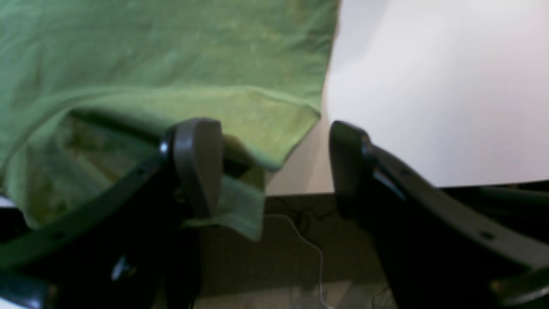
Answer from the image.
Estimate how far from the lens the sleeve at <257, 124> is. About 14.7 cm.
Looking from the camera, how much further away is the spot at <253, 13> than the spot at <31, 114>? About 3.8 cm.
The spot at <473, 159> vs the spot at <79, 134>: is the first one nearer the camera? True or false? False.
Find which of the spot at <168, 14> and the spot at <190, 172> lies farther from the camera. The spot at <168, 14>.
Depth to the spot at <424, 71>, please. About 19.8 cm.
